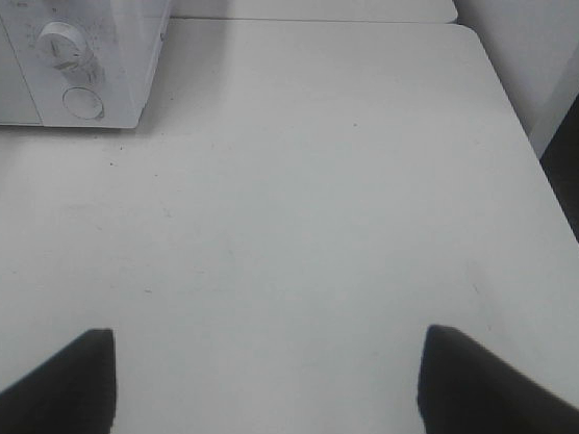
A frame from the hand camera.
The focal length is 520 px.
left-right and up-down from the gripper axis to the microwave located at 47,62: left: 17.8 centimeters, then up: 4.6 centimeters
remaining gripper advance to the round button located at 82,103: 40.4 centimeters
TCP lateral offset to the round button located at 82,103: left: 16.6 centimeters
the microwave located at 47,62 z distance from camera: 44.2 centimeters
